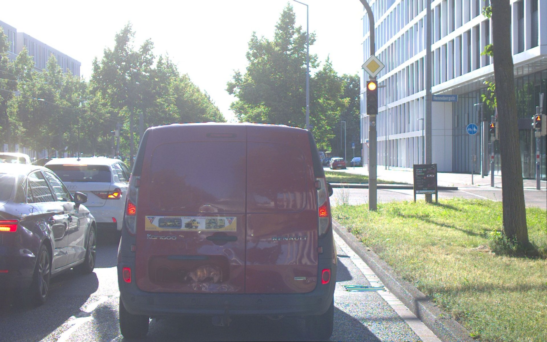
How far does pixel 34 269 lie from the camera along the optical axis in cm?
925

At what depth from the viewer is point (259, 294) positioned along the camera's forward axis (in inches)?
294

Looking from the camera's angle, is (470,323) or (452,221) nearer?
(470,323)

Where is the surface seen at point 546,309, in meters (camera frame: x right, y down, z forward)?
(2.50, 1.28, 8.88)

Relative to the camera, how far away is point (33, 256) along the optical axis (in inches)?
356

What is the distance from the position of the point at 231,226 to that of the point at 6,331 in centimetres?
247

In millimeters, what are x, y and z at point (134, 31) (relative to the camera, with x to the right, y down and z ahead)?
(-9759, -9553, 69212)

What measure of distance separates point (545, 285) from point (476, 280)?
2.44 feet

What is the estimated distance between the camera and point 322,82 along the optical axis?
6609 cm

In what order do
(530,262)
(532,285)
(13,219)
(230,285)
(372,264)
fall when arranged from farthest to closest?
(372,264) → (530,262) → (532,285) → (13,219) → (230,285)

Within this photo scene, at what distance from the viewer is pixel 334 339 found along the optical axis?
7.59 meters

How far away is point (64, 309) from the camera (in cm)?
968

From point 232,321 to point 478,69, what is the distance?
62.5 metres

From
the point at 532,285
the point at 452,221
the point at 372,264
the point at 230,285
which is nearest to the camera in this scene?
the point at 230,285

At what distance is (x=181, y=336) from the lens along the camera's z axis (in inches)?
318

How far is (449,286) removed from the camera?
34.4 ft

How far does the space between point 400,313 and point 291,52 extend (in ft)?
192

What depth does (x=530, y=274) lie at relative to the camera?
11632 mm

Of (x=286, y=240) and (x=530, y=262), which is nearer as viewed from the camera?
(x=286, y=240)

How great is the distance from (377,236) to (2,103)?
194 ft

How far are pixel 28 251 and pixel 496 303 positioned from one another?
4.44 meters

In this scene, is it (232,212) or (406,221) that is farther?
(406,221)

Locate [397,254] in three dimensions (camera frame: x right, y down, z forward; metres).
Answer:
(1.76, 1.22, 13.71)
